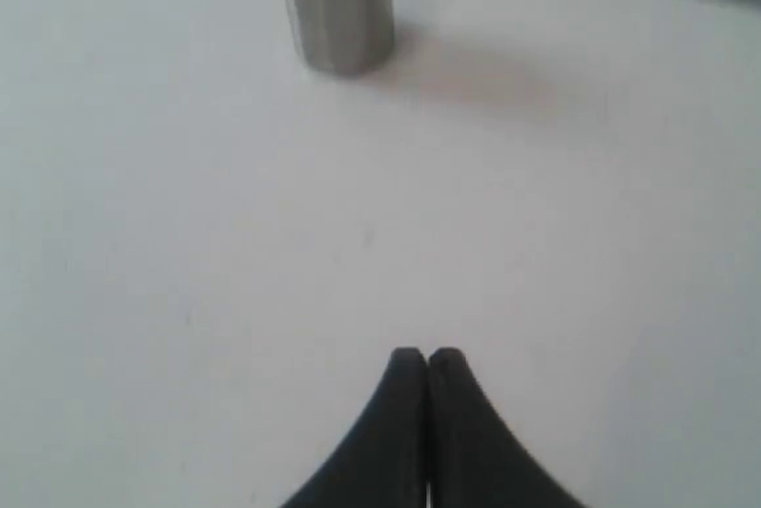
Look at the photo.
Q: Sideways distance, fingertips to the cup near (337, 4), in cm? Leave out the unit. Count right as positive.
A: -5.0
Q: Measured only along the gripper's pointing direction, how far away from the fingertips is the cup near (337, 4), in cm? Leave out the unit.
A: 31.5
